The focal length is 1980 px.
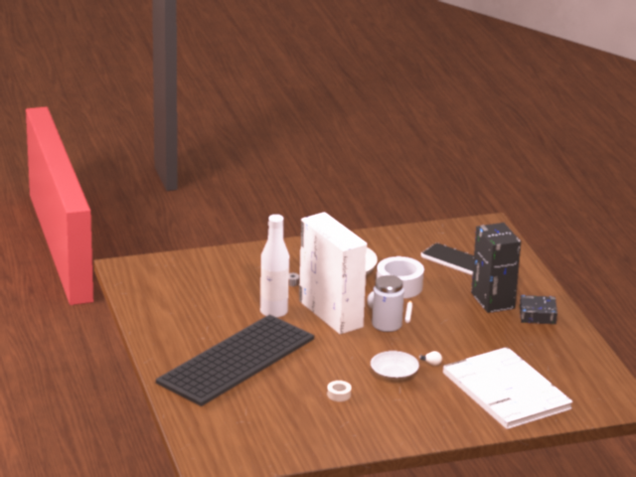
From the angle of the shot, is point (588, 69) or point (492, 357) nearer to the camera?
point (492, 357)

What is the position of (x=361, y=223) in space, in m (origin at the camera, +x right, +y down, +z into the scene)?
(0.135, -0.048, 6.199)

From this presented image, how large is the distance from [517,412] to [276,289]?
0.630 meters

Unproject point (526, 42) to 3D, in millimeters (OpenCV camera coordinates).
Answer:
(790, -745, 7516)

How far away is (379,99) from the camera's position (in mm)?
7016

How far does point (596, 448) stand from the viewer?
16.879ft

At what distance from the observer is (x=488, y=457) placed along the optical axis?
5095 mm

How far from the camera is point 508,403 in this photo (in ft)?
13.289

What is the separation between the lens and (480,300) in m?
4.429

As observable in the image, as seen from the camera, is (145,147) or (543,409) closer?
(543,409)

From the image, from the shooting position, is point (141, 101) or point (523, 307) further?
point (141, 101)

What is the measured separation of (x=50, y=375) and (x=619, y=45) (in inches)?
116.71

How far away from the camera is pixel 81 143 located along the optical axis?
21.778 ft

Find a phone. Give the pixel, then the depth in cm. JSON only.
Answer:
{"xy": [449, 257], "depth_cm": 460.2}

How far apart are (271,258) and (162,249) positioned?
5.763ft

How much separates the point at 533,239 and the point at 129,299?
204.3 cm

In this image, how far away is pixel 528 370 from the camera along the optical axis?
4.166 meters

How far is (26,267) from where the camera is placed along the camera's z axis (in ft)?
19.324
